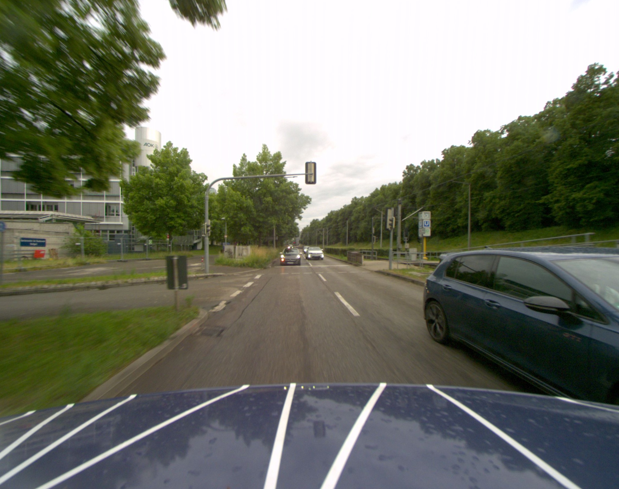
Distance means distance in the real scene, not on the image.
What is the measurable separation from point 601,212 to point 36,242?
180 feet

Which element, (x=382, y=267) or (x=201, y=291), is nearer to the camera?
(x=201, y=291)

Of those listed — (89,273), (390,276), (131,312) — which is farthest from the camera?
(89,273)

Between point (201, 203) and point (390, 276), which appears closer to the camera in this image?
point (390, 276)

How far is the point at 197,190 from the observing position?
3457 cm

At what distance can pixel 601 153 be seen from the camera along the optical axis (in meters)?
29.2

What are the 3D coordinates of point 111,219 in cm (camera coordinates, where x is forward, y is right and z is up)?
(4256, -3320, 423)

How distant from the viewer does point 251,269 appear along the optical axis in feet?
62.4

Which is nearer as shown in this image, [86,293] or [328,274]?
[86,293]

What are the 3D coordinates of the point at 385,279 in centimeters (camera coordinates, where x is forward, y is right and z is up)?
(1291, 355, -166)

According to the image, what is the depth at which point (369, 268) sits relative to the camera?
18210mm

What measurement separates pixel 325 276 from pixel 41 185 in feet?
37.7

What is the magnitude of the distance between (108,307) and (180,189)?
25.0 meters

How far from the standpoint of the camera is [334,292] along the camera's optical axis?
9497 mm

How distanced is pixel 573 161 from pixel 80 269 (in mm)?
46012

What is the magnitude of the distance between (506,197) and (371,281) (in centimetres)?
3684

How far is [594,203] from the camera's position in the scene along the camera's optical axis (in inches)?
1132

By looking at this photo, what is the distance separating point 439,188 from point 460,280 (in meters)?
55.9

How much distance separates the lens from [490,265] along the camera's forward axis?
3.87 m

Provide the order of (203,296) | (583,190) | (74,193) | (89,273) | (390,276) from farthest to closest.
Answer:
(583,190)
(89,273)
(390,276)
(203,296)
(74,193)

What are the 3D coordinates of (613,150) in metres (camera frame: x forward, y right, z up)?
(28.17, 29.62, 9.09)

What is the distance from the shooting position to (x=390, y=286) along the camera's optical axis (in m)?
10.8

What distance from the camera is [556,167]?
3229cm
